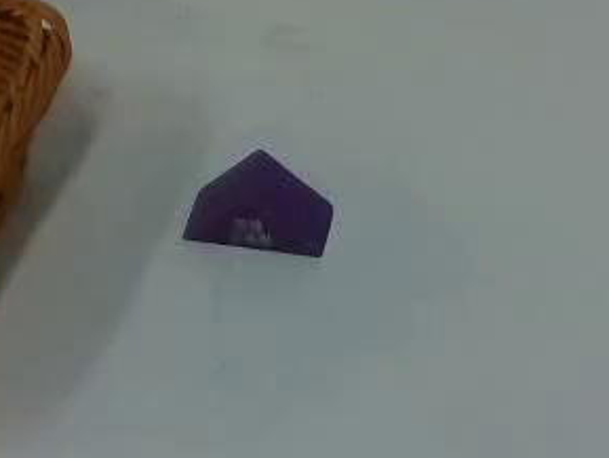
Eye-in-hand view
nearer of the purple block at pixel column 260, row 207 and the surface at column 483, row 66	the purple block at pixel column 260, row 207
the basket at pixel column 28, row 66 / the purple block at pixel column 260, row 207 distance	10.4 cm
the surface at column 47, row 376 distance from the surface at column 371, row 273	13.1 cm
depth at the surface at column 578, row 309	49.1 cm
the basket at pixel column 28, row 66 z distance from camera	50.2 cm
